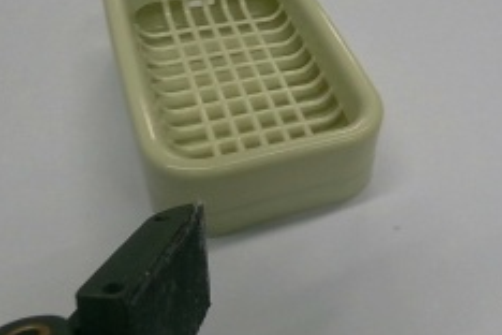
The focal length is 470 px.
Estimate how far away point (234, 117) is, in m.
0.174
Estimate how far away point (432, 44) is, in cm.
24.0
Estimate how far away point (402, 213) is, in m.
0.176
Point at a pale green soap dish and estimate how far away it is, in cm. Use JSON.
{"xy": [239, 82], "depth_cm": 18.5}
